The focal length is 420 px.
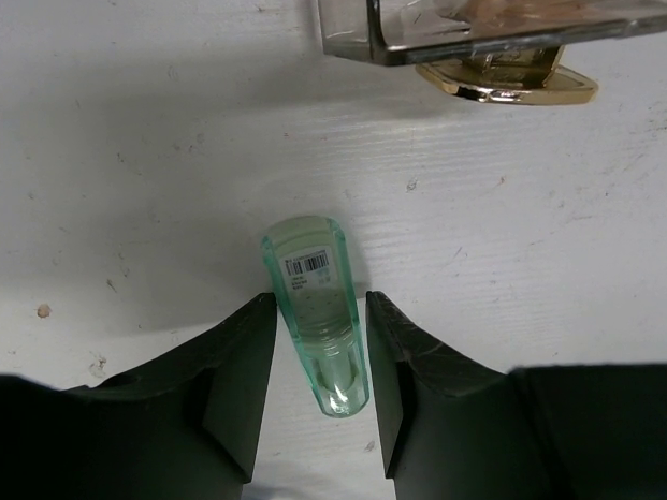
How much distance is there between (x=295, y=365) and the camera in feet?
0.540

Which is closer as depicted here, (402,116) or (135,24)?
(135,24)

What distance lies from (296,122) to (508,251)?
3.60 inches

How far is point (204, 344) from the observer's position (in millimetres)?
94

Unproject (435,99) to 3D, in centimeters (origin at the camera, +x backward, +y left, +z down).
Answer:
(-12.9, -3.1, -4.6)

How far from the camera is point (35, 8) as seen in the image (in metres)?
0.104

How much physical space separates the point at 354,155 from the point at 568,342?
12.9cm

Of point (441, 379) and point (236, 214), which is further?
point (236, 214)

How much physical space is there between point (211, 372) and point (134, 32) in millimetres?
90

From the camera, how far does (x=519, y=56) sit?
91 mm

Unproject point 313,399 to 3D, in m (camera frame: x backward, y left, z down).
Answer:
(-0.174, 0.008, 0.062)

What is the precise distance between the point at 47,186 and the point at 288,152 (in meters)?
0.071

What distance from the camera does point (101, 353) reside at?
5.85 inches

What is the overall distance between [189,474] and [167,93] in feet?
0.317

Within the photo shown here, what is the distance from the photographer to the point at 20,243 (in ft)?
0.419

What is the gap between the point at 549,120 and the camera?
138 millimetres

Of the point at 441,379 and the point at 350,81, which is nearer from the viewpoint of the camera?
the point at 441,379

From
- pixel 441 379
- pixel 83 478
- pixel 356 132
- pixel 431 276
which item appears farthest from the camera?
pixel 431 276

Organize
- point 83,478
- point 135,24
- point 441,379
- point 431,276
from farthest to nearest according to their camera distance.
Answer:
point 431,276
point 135,24
point 441,379
point 83,478

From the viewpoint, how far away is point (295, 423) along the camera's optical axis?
178mm

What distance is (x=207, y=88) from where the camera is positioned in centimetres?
11.7

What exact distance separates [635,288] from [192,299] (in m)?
0.178

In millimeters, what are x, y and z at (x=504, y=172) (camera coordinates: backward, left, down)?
(-143, -58, -27)
